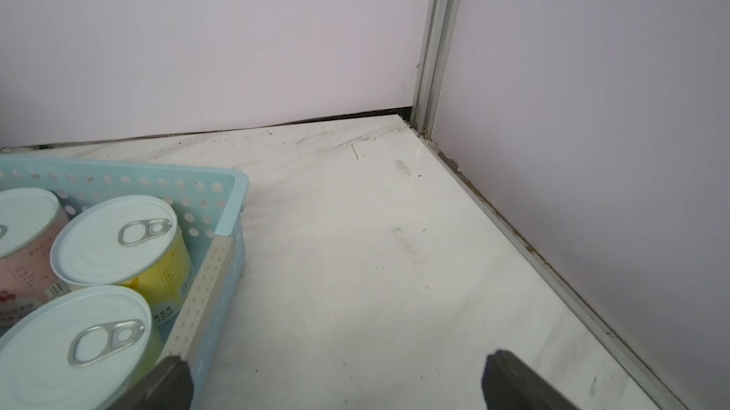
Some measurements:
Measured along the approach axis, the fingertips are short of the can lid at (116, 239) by 11.8 cm.
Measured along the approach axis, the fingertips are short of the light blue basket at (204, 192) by 16.2 cm.
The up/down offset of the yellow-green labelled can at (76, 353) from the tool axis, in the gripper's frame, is 5.5 cm down.
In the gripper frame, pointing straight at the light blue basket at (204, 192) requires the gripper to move down.
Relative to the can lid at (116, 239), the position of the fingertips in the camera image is lower.
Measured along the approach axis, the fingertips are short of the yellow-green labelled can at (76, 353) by 4.7 cm.
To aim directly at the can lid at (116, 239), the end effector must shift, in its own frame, down.
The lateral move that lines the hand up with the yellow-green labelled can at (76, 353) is 13.4 cm to the left.
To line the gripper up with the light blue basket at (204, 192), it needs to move 10.6 cm to the left.
